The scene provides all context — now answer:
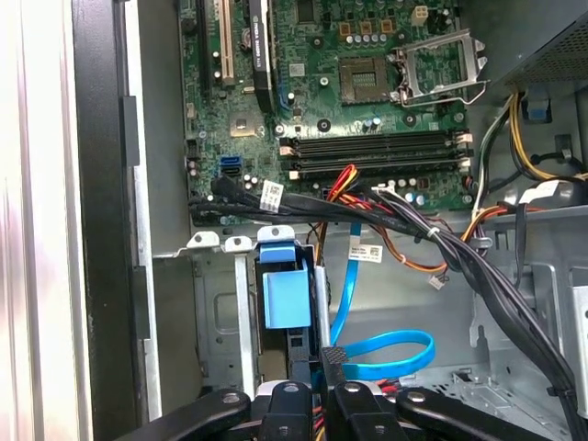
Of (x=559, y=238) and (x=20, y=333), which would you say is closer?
(x=559, y=238)

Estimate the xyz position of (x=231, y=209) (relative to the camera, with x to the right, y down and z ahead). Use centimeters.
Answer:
(-4.3, -1.1, 26.0)

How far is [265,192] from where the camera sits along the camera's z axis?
23.8cm

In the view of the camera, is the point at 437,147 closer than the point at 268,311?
No

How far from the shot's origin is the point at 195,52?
0.319 metres

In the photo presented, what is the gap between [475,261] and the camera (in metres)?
0.235

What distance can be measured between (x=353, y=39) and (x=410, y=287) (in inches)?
8.91

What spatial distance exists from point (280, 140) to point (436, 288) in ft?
0.625

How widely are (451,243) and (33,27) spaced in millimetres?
413

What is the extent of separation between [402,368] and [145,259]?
0.419ft

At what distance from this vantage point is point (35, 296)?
1.076 ft

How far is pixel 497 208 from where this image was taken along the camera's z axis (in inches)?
11.32

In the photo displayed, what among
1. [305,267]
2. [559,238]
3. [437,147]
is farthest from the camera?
[437,147]

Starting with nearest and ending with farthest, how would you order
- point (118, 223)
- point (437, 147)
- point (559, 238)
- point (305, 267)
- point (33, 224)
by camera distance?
point (118, 223) → point (305, 267) → point (559, 238) → point (437, 147) → point (33, 224)

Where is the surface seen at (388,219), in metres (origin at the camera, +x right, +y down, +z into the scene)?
(0.068, -0.004, 0.256)

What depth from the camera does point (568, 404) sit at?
189 mm

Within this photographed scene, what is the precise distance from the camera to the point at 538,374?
0.833 feet

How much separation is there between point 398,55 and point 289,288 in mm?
247

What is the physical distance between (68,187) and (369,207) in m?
0.272

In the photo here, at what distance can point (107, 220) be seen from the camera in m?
0.154

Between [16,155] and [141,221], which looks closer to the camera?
[141,221]

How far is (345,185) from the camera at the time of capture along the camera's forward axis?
0.817 ft

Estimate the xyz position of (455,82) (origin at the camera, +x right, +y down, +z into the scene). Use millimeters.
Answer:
(141, -123, 312)
